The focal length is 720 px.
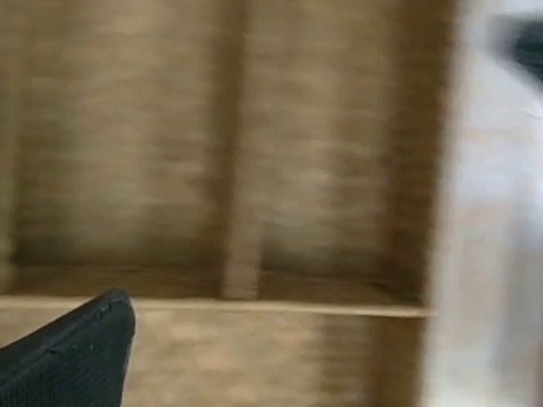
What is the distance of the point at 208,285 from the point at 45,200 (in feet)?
0.25

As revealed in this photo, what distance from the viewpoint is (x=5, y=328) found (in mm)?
301

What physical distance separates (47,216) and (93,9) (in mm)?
87

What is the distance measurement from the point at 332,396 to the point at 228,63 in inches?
6.57

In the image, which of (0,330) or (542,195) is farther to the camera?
(542,195)

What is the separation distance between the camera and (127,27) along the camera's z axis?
12.01 inches

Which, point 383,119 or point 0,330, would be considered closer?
point 0,330

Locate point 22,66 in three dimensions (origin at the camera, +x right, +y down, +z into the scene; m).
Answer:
(-0.097, -0.054, 0.295)

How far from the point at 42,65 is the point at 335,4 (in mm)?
130

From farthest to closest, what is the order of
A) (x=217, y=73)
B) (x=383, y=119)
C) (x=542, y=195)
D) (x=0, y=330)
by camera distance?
1. (x=542, y=195)
2. (x=383, y=119)
3. (x=217, y=73)
4. (x=0, y=330)

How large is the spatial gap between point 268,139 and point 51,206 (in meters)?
0.10

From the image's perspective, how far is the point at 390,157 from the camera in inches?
13.28

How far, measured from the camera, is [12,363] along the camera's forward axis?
105mm

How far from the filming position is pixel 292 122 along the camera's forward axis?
12.98 inches

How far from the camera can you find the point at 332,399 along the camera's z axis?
34.9cm

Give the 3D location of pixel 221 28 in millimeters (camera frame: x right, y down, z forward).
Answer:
(-21, -76, 316)

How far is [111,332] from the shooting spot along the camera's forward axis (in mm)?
137

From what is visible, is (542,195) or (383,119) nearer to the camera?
(383,119)

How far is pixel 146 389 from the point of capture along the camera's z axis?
1.064 ft

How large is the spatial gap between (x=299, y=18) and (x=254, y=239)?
0.10m

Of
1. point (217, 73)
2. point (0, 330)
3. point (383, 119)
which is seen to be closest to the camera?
point (0, 330)

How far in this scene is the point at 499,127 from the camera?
0.36 m

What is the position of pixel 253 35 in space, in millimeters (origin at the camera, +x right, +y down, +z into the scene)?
(-7, -75, 320)
